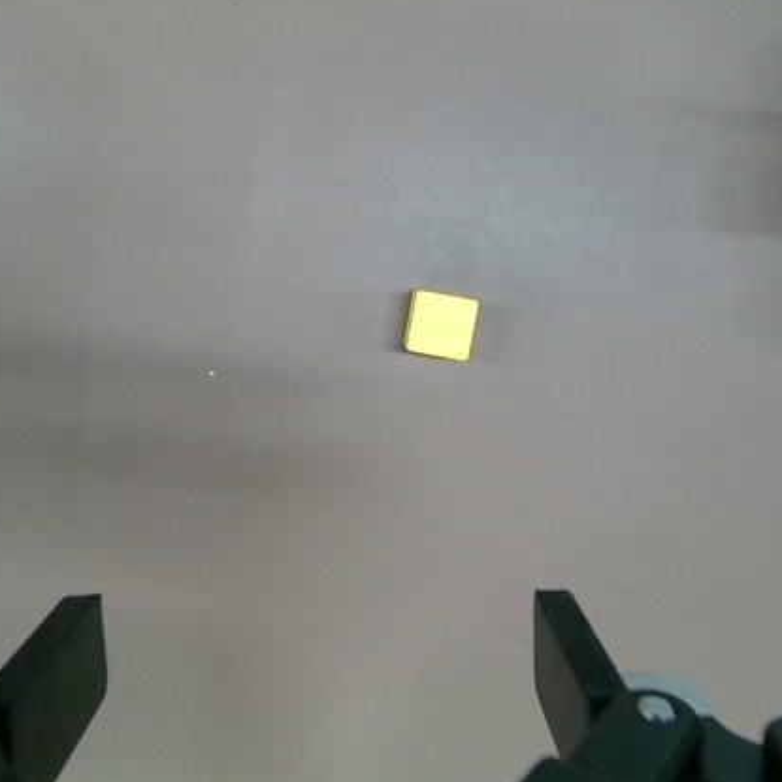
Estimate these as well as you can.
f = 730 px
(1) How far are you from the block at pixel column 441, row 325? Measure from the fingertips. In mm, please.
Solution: 435 mm.
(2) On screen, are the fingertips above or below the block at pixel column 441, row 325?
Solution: Below.
